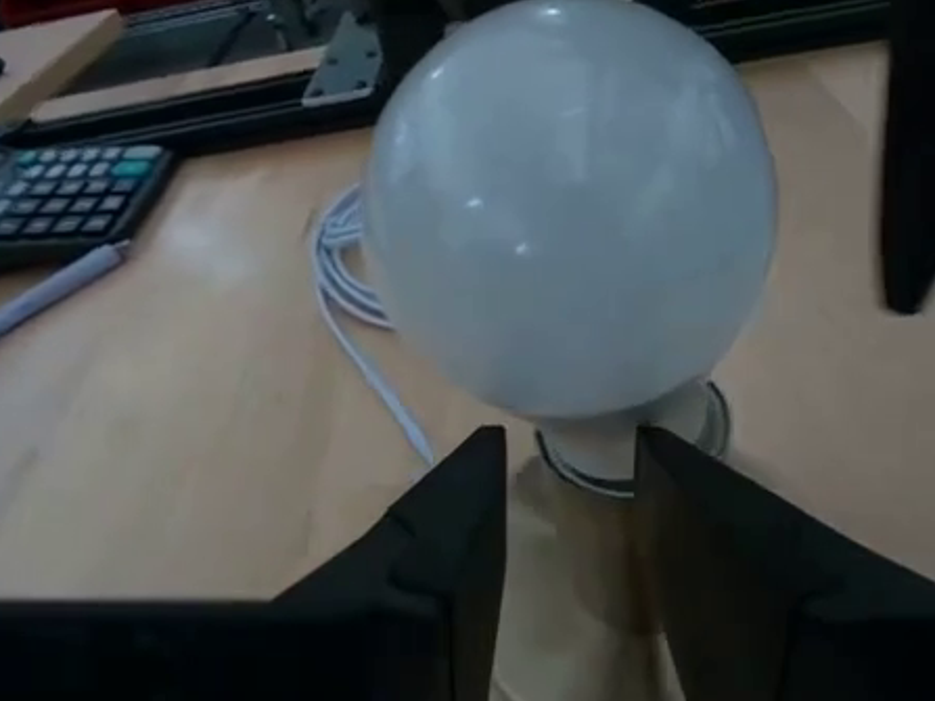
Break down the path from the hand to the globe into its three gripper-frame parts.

To bring the fingertips to the globe, the gripper must move 0.4 cm left, 4.3 cm up and 1.9 cm back.

